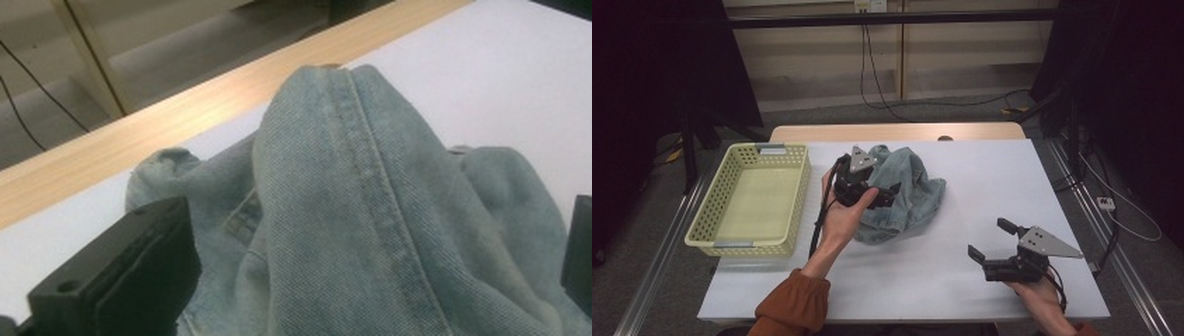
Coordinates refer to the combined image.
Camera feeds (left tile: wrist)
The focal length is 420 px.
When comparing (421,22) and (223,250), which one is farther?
(421,22)

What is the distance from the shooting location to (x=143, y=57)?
5.448 ft

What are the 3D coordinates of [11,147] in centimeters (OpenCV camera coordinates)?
(-83.0, -5.7, 130.6)

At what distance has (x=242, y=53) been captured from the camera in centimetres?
163.6

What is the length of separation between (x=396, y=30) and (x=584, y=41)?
0.197 meters

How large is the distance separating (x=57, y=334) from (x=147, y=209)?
0.033m

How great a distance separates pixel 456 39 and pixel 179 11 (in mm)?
1219

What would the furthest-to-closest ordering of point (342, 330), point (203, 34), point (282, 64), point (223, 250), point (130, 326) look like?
1. point (203, 34)
2. point (282, 64)
3. point (223, 250)
4. point (342, 330)
5. point (130, 326)

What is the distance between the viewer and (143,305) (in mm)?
74

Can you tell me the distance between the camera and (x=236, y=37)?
5.649ft

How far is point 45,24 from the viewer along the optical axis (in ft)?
4.018

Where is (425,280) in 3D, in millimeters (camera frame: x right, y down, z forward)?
(41, 36, 129)

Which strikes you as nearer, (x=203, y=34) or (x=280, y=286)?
(x=280, y=286)

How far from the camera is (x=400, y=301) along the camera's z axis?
0.128m

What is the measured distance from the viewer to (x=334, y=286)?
131 millimetres

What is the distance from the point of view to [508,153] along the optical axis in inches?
8.36

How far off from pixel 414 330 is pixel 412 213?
0.037 meters

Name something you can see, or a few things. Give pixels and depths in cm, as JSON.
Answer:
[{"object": "denim", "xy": [380, 236], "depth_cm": 13.3}]
